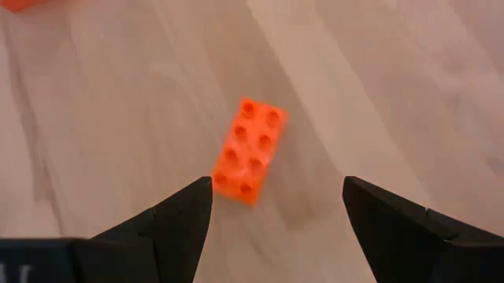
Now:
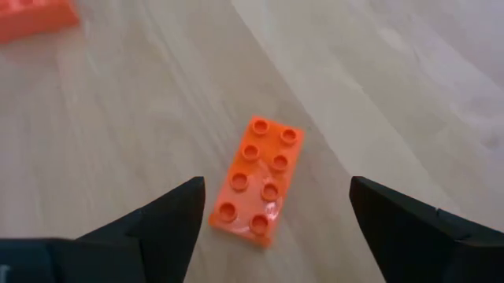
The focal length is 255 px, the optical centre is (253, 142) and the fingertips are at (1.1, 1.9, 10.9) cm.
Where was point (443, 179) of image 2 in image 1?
[402, 136]
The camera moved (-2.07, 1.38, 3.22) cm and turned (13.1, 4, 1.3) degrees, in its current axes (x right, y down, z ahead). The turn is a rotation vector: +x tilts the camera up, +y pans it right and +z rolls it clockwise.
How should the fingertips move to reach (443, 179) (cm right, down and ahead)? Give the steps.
Same point in image 1: (402, 136)
Lens distortion: small
Corrected for the turn = (402, 136) rotated by (-13.1, -4, -1.3) degrees = (382, 191)
Parallax in x = 382 − 443 = -61 px
Pixels from centre = 382 − 253 = 129 px
Depth = (focal length × move right − pixels from centre × move ahead) ÷ parallax = (255 × (-2.07) − 129 × 3.22) ÷ (-61) = (-527.85 − 415.38) ÷ (-61) = -943.23 ÷ (-61) = 15.5 cm
Right of the camera ≈ 11.7 cm
Down from the camera ≈ 2.3 cm
Offset = (right, down, depth) − fingertips = (11.7, 2.3, 15.5) − (1.1, 1.9, 10.9) = (10.6, 0.4, 4.6) cm
Would closing now pinch that exact spot? no
